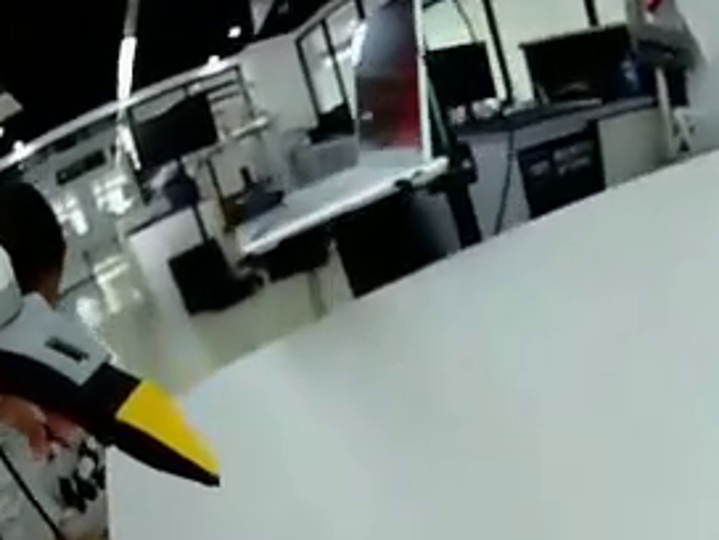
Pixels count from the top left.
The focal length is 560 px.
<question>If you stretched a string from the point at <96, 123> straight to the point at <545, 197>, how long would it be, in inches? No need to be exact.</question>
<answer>It's about 166 inches.</answer>
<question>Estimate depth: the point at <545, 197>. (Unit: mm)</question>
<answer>2099 millimetres, roughly.</answer>
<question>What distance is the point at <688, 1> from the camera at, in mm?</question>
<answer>That's 1911 millimetres.</answer>
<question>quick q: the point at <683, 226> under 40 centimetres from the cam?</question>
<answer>No</answer>
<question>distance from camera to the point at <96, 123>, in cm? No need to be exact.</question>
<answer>The depth is 467 centimetres.</answer>
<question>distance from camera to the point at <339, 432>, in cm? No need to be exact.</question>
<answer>The point at <339, 432> sits about 39 centimetres away.</answer>
